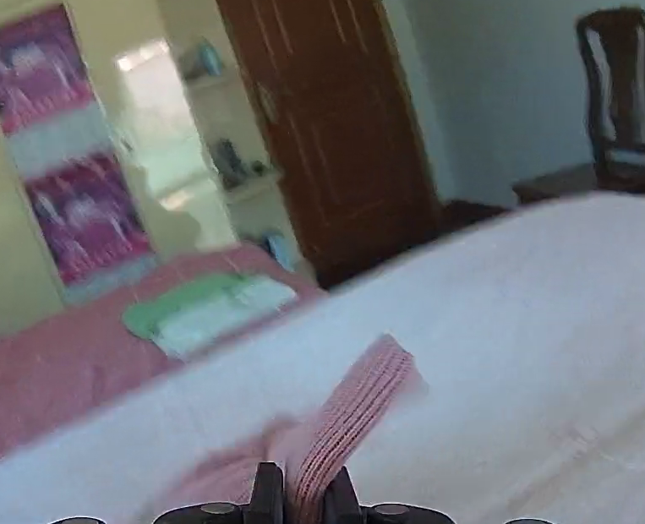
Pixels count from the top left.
1. Is the door near [310, 81] in front of the wooden chair near [625, 98], as seen from the camera?
no
2. How far from the camera would you say the spot at [473, 411] is? Report lengths in centimetres.
The depth is 31 centimetres.
3. Tell me which of the spot at [423, 178] and the spot at [24, 166] sits nearer to the lens.
The spot at [24, 166], I think.
